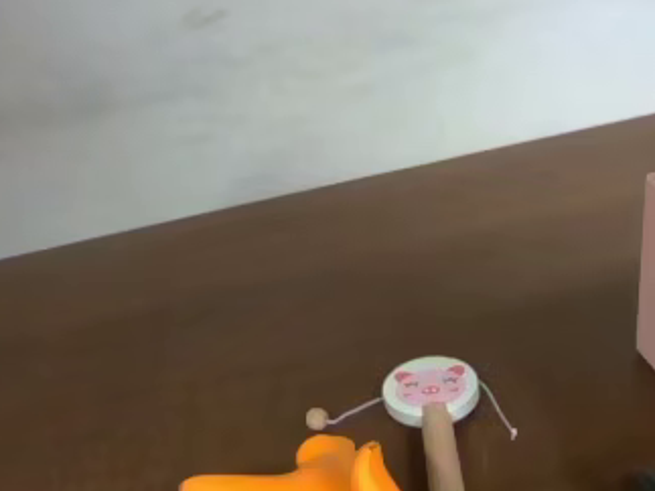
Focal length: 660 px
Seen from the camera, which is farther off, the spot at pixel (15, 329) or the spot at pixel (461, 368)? spot at pixel (15, 329)
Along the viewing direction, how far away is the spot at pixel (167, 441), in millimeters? 365
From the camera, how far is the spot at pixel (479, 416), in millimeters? 334
